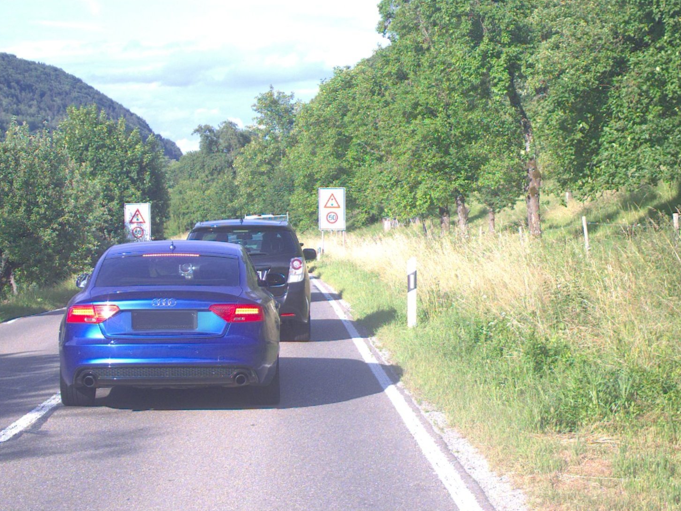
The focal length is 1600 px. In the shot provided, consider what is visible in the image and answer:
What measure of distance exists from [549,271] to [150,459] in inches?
519

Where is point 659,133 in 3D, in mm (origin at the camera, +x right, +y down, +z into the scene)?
(6007, -2285, 30269)

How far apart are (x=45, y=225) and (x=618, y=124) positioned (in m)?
26.8

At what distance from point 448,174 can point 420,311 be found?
84.3 feet

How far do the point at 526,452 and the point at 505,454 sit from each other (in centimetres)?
27

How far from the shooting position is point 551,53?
1390 inches

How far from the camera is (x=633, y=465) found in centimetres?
940

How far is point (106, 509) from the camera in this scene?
8.55 m

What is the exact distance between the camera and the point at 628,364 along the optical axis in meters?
13.7

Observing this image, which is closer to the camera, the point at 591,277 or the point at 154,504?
the point at 154,504

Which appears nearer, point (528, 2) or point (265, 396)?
point (265, 396)

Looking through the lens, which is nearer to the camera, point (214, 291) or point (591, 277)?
point (214, 291)

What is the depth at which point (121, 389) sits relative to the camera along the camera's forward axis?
1250 centimetres

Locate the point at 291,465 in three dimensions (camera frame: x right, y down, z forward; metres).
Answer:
(-0.31, 1.34, 10.26)

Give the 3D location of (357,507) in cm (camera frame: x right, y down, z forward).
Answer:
(9, 137, 880)

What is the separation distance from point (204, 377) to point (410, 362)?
218 inches

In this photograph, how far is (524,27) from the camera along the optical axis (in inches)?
1366

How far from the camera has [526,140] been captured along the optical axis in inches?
1435

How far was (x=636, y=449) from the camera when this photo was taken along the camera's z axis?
10.6 metres

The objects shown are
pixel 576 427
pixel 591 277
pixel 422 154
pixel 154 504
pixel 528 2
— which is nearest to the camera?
pixel 154 504

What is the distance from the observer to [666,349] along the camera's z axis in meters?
15.2

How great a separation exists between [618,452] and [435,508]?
2.17 meters

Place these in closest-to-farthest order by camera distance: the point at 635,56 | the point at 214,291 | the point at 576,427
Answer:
1. the point at 576,427
2. the point at 214,291
3. the point at 635,56
